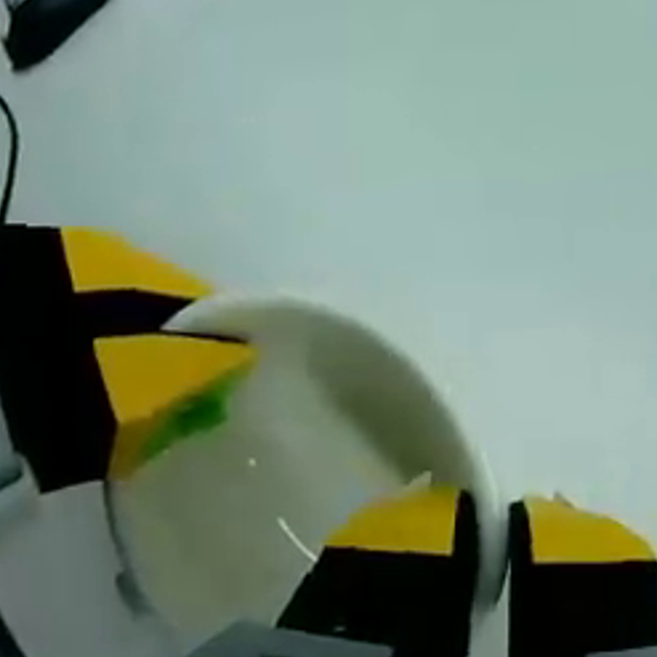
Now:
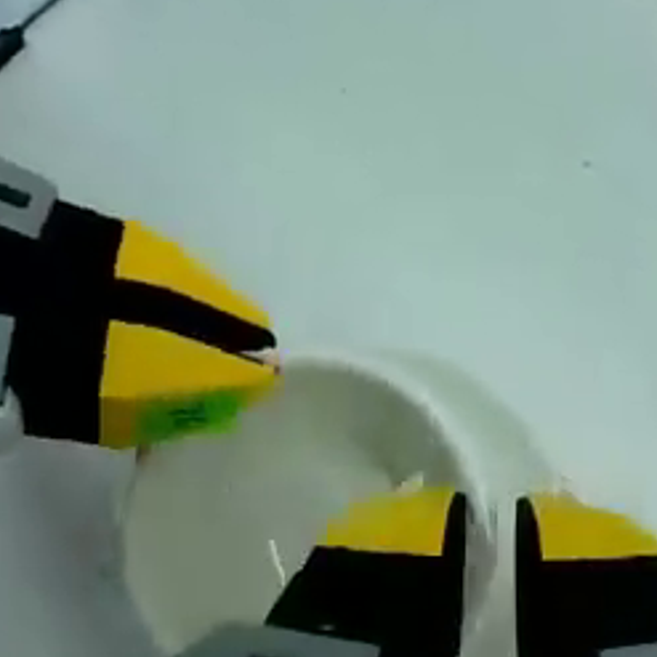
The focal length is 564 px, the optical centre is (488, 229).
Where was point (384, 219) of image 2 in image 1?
out of view
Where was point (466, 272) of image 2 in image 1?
out of view
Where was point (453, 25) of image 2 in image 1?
out of view
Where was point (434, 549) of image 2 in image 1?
on the gripper
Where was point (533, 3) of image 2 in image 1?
out of view
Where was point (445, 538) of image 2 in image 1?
on the gripper
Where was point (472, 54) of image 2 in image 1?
out of view
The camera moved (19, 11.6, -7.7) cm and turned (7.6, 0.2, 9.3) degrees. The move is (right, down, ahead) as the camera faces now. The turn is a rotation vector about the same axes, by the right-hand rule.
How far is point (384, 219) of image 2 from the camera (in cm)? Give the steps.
Same point in image 1: out of view, so can't triangulate
Depth ≈ 25.3 cm
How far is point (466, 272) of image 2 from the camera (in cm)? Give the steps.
Same point in image 1: out of view, so can't triangulate
Depth ≈ 23.4 cm
